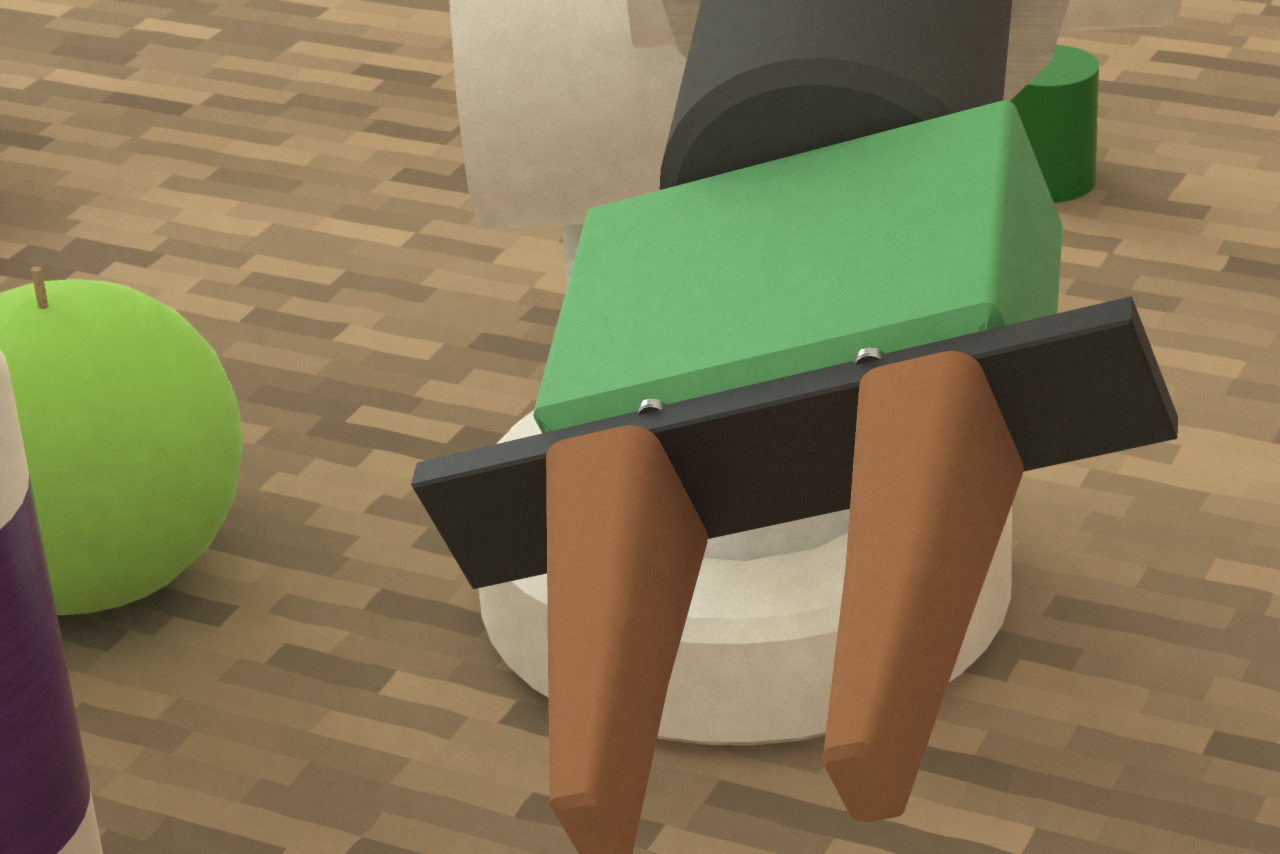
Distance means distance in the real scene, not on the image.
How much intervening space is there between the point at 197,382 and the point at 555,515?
295mm

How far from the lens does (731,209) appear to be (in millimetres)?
456

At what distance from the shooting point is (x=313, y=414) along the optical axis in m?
0.797

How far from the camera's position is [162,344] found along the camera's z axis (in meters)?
0.693

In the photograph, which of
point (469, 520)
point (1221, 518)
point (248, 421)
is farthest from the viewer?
point (248, 421)

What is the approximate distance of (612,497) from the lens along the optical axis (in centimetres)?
41.4

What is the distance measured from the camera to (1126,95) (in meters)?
0.941

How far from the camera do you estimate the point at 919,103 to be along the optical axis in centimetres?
45.7

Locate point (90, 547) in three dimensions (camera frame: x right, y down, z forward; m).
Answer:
(-0.128, 0.028, 0.682)

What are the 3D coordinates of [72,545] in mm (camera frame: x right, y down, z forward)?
(-132, 28, 680)

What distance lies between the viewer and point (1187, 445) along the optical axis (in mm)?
758

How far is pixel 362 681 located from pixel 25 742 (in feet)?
0.456

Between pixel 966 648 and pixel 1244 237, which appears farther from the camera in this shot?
pixel 1244 237

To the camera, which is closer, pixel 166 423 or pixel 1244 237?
pixel 166 423

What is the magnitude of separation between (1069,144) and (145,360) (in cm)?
31.3

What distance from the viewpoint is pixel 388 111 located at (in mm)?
963

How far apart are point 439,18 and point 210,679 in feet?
1.285

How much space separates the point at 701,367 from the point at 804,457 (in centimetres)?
2.0

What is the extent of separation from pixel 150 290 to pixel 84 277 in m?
0.024

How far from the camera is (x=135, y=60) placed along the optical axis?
3.315 ft

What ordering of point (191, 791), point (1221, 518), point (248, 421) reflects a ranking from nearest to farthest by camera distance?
point (191, 791) → point (1221, 518) → point (248, 421)

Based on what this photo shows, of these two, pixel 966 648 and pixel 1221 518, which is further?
pixel 1221 518

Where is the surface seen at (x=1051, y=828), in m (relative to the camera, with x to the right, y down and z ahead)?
(0.089, 0.086, 0.629)
